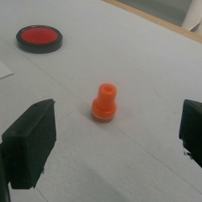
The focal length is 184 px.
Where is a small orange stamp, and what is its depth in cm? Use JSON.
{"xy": [104, 103], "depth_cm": 18.1}
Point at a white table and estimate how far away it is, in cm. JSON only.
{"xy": [159, 55], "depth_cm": 31.4}
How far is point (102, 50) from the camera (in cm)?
29.9
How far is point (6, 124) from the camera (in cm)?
17.9
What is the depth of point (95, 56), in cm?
28.4
